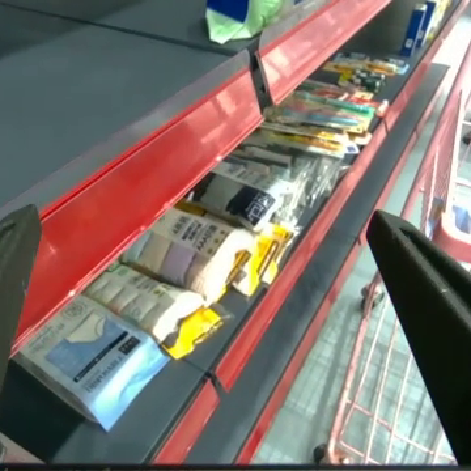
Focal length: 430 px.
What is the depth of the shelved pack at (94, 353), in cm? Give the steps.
Real size ≈ 12.4 cm
Edge pixels: (59, 397), (122, 320)
Apparent size = √((122 − 59)² + (397 − 320)²) = 99 px
Depth = focal length × real size / apparent size = 430 × 12.4 / 99 = 53.9 cm
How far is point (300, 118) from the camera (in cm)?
100.1
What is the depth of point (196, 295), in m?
0.626
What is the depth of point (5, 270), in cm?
10.7
